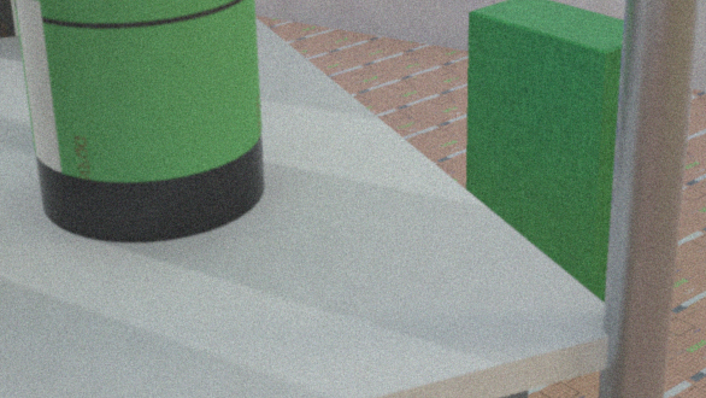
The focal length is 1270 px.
I want to know how far the point at (269, 111) is from the camera. Tell me briefly.
About 35.0 cm.

What distance separates the point at (471, 158) from the camera? Tell me briefly.
The camera is 254.3 cm from the point at (471, 158).

Let me know whether the point at (513, 107) is farther from the camera than 100 cm. Reply YES or NO.
YES

Which one is deeper in the image, the point at (519, 77) or the point at (71, 200)? Tell me briefly.
The farther one is the point at (519, 77).

distance camera the point at (221, 326)
Tell me briefly.
I'd estimate 24.9 cm.

